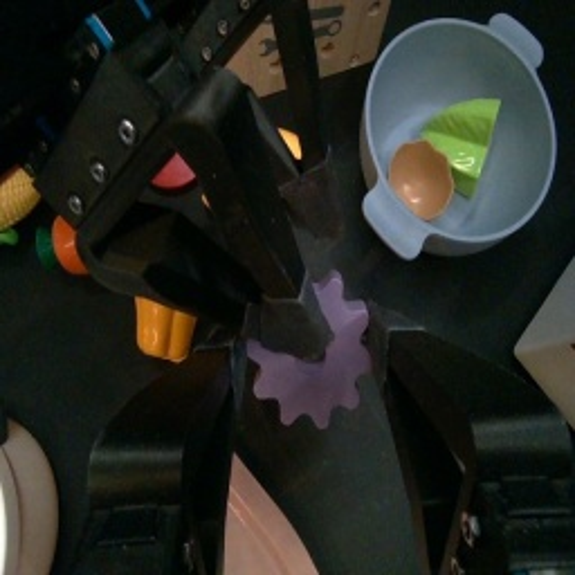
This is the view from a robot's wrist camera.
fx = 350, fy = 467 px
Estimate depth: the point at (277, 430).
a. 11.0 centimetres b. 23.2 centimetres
b.
